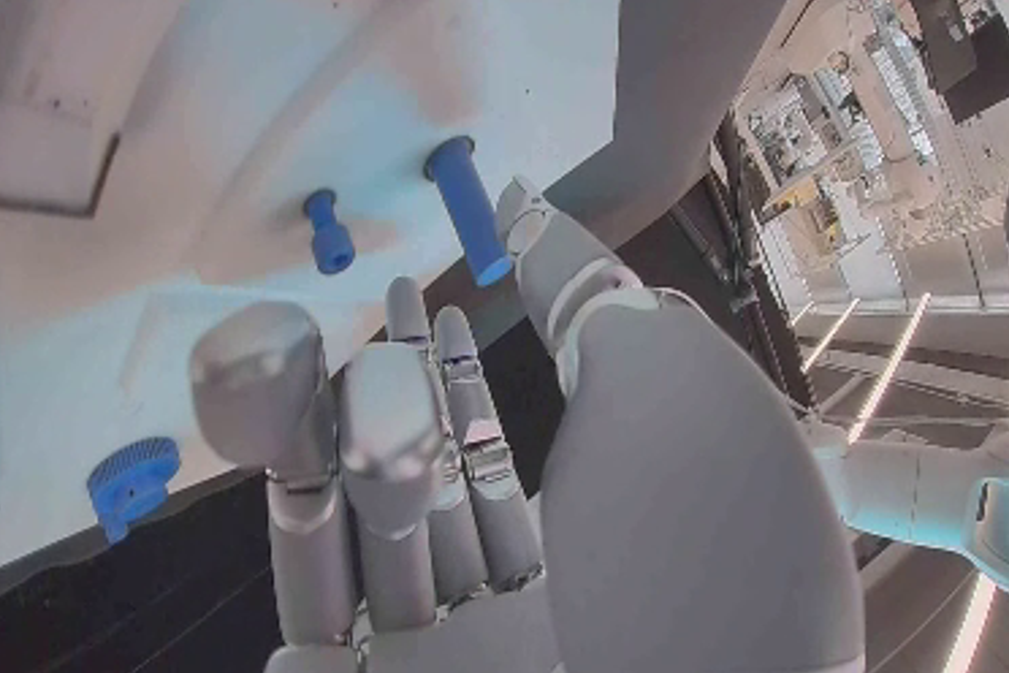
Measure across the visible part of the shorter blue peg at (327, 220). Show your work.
Real span ≈ 2.3 cm
Opposite edges: (322, 190), (337, 272)
Apparent span = sqrt((337 - 322)^2 + (272 - 190)^2) = 83 px
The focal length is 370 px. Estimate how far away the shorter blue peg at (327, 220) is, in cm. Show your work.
Distance from the camera = focal length * real span / apparent span = 370 * 2.3 / 83 = 10.3 cm
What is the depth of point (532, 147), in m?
0.171
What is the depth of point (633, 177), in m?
0.327
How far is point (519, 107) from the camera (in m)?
0.136
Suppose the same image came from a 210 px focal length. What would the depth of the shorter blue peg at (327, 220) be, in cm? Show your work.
Distance from the camera = focal length * real span / apparent span = 210 * 2.3 / 83 = 5.8 cm
